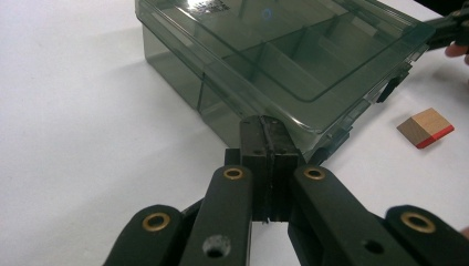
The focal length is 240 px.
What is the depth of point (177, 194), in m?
0.122
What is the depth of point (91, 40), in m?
0.174
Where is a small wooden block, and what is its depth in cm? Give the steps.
Position in the image: (425, 128)
Opposite edges: (417, 114), (433, 140)
Apparent span = sqrt((433 - 417)^2 + (140 - 114)^2) = 31 px
Actual span ≈ 2.4 cm
Depth = focal length * actual span / apparent span = 240 * 2.4 / 31 = 18.6 cm
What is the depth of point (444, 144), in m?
0.202
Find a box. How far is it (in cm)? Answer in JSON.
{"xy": [271, 57], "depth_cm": 14.4}
